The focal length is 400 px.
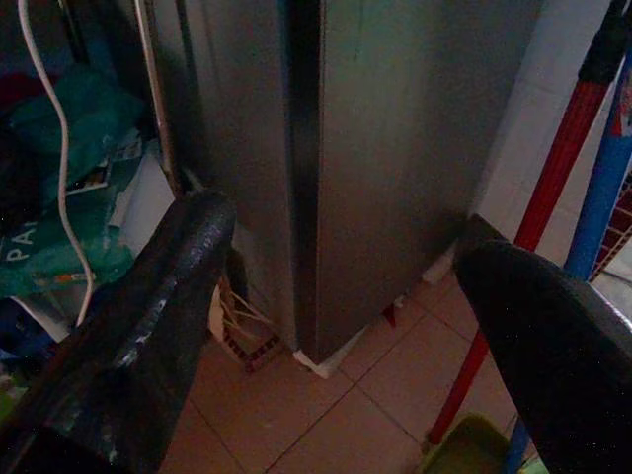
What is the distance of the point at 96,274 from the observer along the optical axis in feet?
1.743

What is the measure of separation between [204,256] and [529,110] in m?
1.011

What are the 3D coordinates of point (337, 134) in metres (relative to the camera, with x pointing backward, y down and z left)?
(-0.489, -0.124, -0.022)

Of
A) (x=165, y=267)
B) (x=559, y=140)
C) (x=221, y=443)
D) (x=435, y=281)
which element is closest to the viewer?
(x=165, y=267)

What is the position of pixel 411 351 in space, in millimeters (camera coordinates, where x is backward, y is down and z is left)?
(-965, 278, -223)

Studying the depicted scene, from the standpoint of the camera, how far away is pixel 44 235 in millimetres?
522

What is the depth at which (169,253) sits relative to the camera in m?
0.073

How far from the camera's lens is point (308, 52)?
40.8cm

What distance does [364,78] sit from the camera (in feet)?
1.542

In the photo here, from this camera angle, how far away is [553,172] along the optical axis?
33.5cm

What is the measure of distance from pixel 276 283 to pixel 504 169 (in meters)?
0.664

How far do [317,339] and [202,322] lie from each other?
712 millimetres

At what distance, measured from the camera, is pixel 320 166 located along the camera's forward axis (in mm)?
495

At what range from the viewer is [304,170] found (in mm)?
513

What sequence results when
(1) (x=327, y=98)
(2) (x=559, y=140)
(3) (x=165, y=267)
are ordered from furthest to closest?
(1) (x=327, y=98)
(2) (x=559, y=140)
(3) (x=165, y=267)

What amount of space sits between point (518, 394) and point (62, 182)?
1.661ft

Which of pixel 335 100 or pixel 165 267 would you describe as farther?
pixel 335 100

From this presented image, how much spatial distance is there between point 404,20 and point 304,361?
714mm

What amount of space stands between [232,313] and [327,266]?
342 millimetres

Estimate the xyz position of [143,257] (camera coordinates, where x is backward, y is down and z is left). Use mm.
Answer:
(-73, 4, 32)

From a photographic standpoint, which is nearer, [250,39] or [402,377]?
[250,39]

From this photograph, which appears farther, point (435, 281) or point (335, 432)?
point (435, 281)

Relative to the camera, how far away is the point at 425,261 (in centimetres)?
101.0
